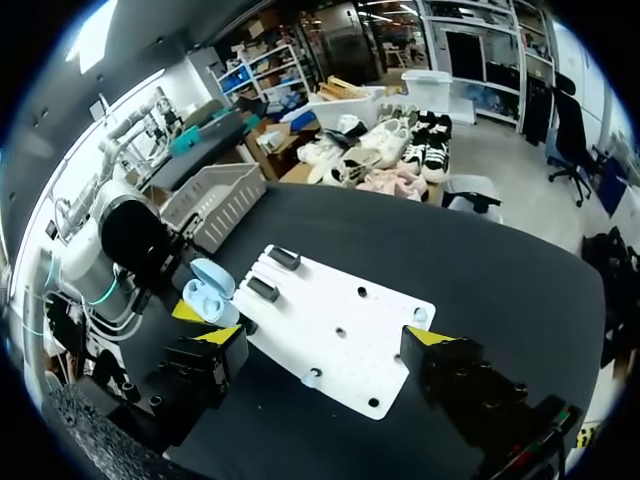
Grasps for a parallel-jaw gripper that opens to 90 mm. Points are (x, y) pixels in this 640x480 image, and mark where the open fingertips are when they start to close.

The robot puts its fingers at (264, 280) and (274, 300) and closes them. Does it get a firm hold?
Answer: No

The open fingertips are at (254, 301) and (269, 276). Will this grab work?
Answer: Yes

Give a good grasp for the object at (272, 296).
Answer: [[260, 304], [274, 281]]

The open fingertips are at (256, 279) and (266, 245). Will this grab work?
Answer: No

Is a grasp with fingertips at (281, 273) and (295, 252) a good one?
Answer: Yes

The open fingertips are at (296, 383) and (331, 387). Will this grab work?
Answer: Yes

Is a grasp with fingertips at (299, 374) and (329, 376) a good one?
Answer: Yes

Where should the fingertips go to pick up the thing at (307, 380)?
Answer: [[309, 398], [319, 355]]

